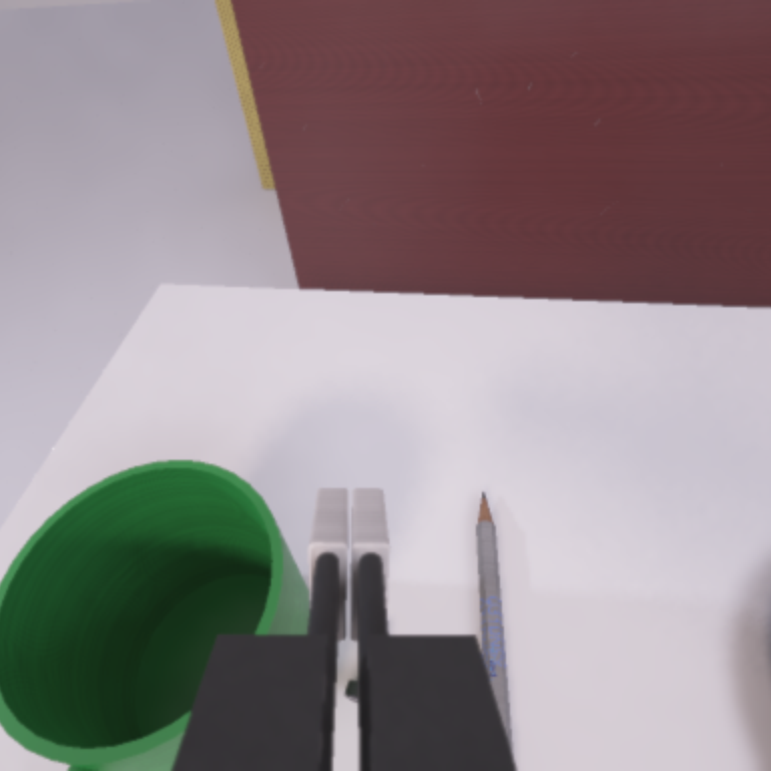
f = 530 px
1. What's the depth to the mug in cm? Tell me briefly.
Looks like 20.8 cm.
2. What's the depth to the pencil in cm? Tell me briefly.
Looks like 21.4 cm.
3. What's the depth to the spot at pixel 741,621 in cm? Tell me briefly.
Looks like 21.1 cm.
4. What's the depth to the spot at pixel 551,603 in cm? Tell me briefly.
Looks like 22.2 cm.
